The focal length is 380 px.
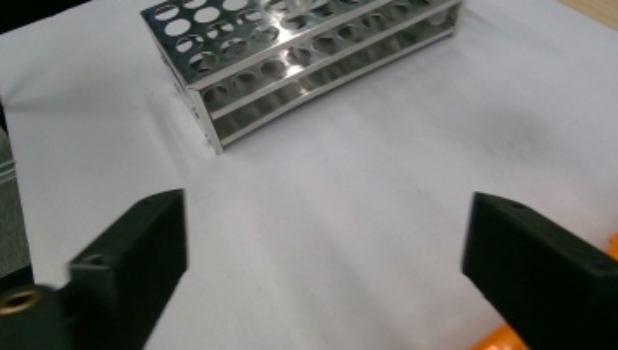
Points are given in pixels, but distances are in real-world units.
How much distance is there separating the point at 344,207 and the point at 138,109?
0.206 m

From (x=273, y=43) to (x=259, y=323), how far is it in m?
0.179

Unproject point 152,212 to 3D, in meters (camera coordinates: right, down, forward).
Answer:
(-0.036, 0.009, 0.083)

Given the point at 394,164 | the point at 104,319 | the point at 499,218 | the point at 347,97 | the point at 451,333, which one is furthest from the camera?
the point at 347,97

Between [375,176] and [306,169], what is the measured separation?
50mm

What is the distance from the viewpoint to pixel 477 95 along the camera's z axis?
0.310 metres

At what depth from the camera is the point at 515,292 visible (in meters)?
0.084

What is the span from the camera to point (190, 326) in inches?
8.71

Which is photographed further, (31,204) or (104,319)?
(31,204)

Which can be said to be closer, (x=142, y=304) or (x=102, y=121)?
(x=142, y=304)

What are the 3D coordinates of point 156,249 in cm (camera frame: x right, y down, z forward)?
(-3.4, 1.6, 8.0)

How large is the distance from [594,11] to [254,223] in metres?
0.399

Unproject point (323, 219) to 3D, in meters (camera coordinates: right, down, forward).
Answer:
(0.010, 0.031, 0.256)

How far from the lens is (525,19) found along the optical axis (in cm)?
36.0

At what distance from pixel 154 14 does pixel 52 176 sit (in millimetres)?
154

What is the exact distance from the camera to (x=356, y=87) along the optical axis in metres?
0.325

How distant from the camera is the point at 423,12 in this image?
12.16 inches

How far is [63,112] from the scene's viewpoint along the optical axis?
13.10 inches

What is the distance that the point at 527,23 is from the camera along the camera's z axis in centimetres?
35.6

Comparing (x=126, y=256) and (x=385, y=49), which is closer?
(x=126, y=256)

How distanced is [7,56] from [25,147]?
0.150 m

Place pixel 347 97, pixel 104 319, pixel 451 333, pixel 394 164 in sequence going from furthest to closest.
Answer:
pixel 347 97, pixel 394 164, pixel 451 333, pixel 104 319

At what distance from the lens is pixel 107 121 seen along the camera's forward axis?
322 mm
